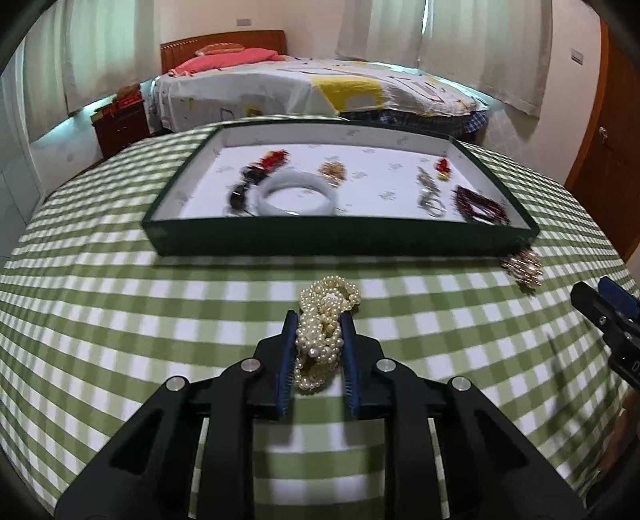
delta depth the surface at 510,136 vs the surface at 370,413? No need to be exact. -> 103 cm
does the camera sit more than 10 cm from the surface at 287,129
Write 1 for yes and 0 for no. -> 1
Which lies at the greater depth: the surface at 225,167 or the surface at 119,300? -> The surface at 225,167
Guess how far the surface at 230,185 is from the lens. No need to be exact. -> 23 cm
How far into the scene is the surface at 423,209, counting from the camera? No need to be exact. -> 21 cm
